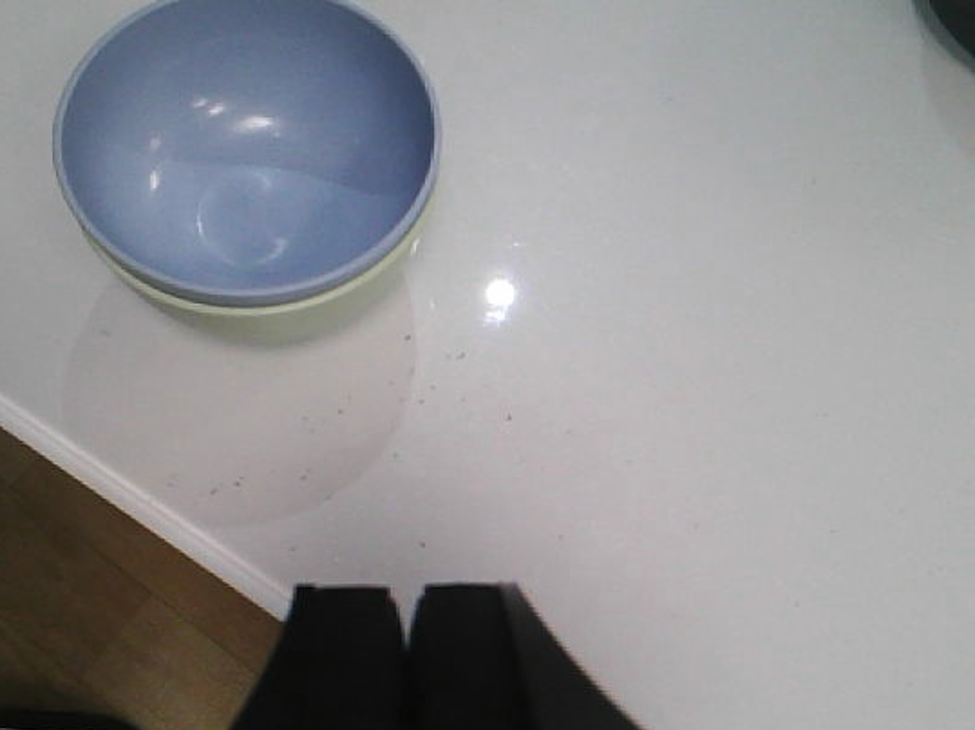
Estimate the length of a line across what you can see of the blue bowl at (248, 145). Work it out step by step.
Physical size ≈ 13.3 cm
Edge pixels: (55, 154), (438, 154)
Apparent size = 438 - 55 = 383 px
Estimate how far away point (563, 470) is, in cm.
33.8
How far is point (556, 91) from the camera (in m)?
0.420
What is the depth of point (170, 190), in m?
0.361
